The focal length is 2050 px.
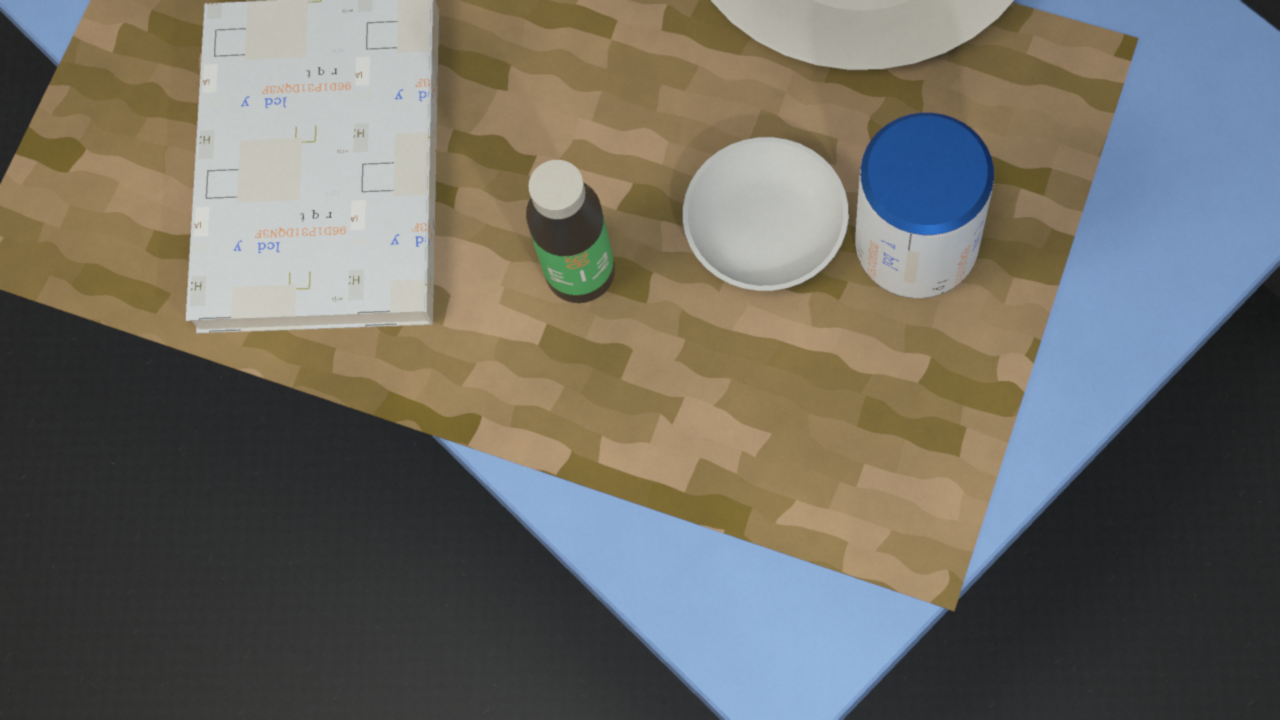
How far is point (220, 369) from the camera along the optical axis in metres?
1.95

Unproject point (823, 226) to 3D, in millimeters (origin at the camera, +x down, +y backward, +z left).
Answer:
(-81, -1241, -111)

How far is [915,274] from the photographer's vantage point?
1188mm

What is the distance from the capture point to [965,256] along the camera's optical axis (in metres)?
1.19

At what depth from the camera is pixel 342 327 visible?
49.22 inches

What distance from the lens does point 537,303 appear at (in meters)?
1.25

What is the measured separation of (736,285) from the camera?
1220mm

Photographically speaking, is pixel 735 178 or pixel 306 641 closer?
pixel 735 178

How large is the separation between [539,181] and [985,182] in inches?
9.68

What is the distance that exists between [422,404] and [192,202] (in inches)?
7.97

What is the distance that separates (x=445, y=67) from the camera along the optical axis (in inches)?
51.25

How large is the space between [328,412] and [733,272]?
2.587 ft

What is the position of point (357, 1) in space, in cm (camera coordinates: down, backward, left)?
(-22.6, -129.4, 17.8)

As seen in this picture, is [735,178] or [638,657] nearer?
[735,178]

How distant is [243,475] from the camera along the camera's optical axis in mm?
1918

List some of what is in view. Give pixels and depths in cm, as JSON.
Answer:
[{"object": "book", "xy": [315, 166], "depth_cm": 126.0}, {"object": "bowl", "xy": [765, 213], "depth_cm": 125.0}]

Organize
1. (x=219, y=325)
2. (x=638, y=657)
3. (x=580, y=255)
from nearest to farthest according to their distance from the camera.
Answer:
(x=580, y=255)
(x=219, y=325)
(x=638, y=657)

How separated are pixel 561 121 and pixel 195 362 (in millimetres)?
786
